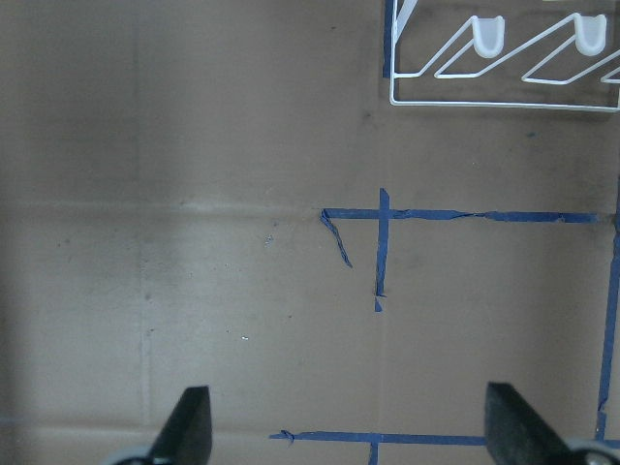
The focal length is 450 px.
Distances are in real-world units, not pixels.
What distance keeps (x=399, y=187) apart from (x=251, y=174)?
15.2 centimetres

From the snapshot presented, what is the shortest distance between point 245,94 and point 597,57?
1.140 feet

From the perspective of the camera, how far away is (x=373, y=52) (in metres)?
0.45

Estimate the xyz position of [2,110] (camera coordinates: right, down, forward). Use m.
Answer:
(-0.318, -0.125, 0.460)

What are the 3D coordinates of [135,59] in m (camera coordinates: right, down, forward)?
(-0.178, -0.174, 0.452)

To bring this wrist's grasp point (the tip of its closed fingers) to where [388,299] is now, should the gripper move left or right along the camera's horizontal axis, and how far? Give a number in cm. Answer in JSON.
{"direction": "right", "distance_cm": 6.8}

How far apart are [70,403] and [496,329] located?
1.525ft

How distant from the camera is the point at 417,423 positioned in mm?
482

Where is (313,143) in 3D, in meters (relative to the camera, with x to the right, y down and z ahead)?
(0.001, -0.090, 0.456)

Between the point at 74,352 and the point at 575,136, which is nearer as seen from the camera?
the point at 575,136

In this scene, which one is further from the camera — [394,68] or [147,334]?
[147,334]

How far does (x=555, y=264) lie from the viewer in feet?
1.51

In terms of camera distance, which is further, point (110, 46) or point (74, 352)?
point (74, 352)

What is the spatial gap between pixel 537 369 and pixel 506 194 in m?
0.19

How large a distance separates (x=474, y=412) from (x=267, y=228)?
0.963 ft

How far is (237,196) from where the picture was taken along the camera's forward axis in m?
0.46

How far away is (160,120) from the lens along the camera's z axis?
457 mm

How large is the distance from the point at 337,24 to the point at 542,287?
1.106 ft

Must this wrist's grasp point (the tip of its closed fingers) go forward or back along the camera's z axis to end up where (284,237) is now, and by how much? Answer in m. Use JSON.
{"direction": "forward", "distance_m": 0.306}

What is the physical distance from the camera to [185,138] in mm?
459

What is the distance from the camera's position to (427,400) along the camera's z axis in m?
0.48

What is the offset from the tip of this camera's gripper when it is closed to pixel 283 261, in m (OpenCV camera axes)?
(-0.042, -0.028, 0.309)

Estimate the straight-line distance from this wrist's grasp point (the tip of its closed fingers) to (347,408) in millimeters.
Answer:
349

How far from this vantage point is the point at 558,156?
0.45 m

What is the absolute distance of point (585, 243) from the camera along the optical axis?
1.505 feet
